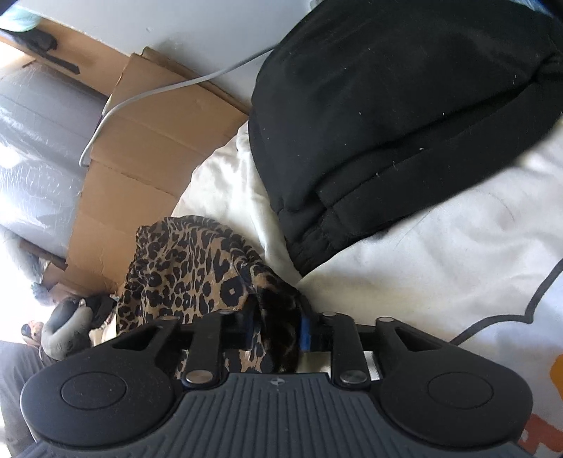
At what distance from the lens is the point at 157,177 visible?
44.6 cm

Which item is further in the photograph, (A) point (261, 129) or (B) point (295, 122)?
(A) point (261, 129)

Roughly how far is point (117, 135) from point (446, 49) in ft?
1.475

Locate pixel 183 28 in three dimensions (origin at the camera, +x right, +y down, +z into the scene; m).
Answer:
(-0.132, -0.287, 0.252)

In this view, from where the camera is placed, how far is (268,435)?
3.8 centimetres

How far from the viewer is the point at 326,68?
17.5 cm

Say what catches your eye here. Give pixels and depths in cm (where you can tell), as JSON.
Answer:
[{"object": "grey cable", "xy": [170, 87]}, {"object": "bedspread", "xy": [440, 253], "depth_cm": 10.3}, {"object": "folded black garment", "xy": [387, 116], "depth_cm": 11.7}]

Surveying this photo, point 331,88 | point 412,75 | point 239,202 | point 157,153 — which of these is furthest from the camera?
point 157,153

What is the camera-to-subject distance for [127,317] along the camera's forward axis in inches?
13.41

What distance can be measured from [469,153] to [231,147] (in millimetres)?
310

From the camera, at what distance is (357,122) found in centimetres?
12.8

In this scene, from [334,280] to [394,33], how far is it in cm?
17.8

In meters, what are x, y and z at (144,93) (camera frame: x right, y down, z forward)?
(-0.193, -0.209, 0.297)

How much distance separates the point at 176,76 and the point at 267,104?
0.177m

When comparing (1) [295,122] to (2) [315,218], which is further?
(1) [295,122]

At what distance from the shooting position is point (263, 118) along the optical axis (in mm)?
236

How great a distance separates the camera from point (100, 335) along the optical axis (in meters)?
0.603

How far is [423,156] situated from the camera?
0.349ft
